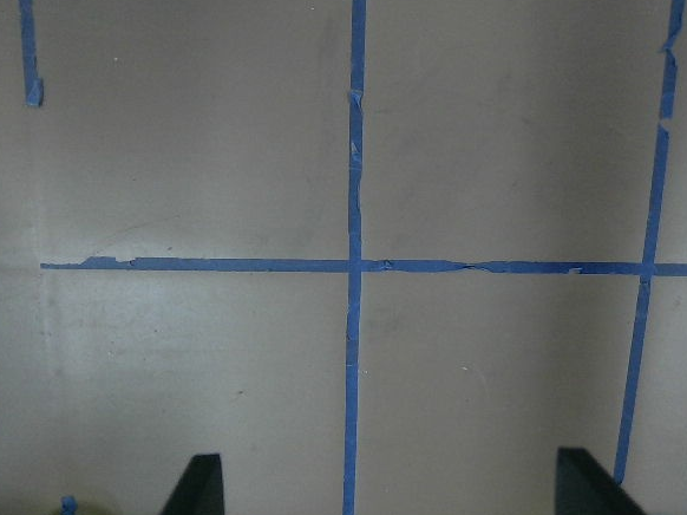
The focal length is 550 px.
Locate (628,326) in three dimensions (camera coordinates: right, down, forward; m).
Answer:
(0.237, 0.057, 0.450)

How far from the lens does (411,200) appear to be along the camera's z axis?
42.9 cm

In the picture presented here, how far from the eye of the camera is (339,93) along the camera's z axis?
413mm

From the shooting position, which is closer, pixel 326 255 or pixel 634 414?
pixel 326 255

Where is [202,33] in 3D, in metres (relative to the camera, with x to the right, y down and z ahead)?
(-0.104, -0.165, 0.404)

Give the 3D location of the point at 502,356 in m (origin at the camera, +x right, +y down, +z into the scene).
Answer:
(0.133, 0.083, 0.454)

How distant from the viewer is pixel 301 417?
0.46 metres

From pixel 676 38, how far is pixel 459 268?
9.32 inches

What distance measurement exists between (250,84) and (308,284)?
0.16 m

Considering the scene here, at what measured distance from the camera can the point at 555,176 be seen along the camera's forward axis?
16.78 inches

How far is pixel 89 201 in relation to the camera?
427mm

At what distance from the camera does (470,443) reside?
1.540 feet

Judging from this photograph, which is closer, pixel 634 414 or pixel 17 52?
pixel 17 52

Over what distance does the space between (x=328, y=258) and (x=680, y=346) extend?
305mm

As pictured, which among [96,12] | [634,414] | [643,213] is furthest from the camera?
[634,414]

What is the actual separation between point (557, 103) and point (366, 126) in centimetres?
14.7

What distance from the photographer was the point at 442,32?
40.5cm

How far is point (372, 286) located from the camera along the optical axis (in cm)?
44.1

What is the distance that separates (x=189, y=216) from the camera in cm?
42.9

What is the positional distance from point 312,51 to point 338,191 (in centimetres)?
10.6

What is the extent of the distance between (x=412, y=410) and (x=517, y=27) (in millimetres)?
314

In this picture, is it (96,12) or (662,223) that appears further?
(662,223)

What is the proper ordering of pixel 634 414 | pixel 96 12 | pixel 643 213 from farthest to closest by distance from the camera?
pixel 634 414 → pixel 643 213 → pixel 96 12
